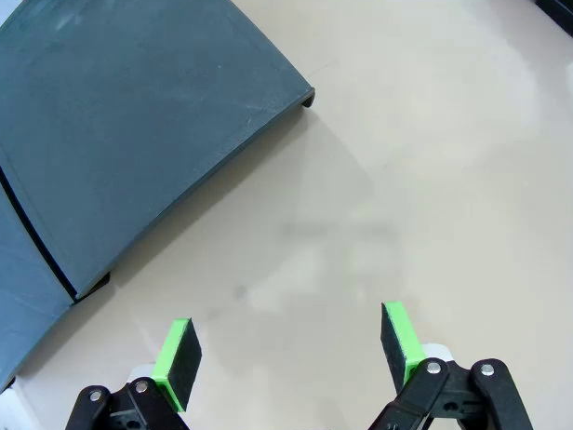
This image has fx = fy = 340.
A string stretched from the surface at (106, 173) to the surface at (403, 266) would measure 0.215 meters.
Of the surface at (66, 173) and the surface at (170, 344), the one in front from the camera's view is the surface at (170, 344).
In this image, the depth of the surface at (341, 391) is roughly 0.227 meters.
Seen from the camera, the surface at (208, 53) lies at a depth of 0.194 meters.
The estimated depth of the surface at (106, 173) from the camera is 0.199 meters.
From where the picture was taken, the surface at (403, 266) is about 0.232 meters away.
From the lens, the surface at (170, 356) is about 0.107 meters away.
